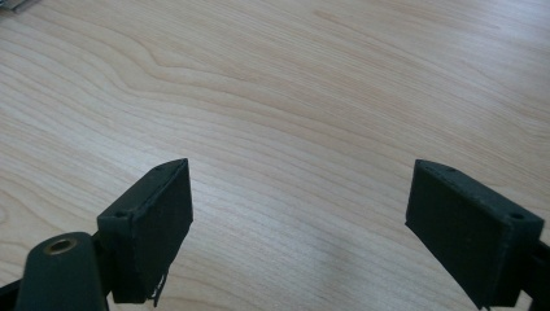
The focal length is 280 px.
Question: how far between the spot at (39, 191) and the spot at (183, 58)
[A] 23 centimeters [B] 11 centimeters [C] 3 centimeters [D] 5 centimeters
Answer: [B] 11 centimeters

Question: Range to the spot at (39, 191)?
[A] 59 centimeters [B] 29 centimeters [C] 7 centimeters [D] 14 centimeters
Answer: [D] 14 centimeters

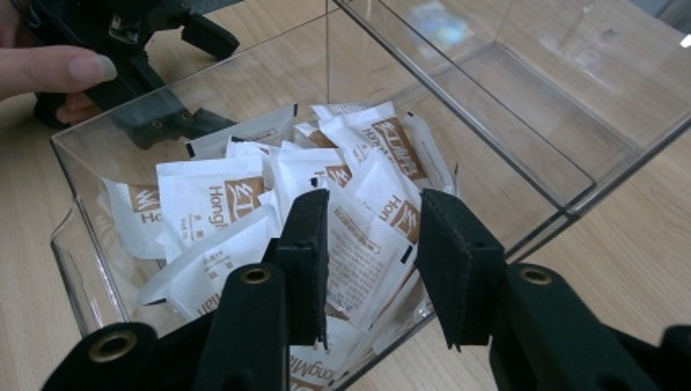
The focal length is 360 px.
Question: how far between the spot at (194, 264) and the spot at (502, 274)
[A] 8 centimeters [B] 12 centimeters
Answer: [B] 12 centimeters

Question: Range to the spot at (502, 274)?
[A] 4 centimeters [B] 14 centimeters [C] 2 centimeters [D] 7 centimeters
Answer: [D] 7 centimeters

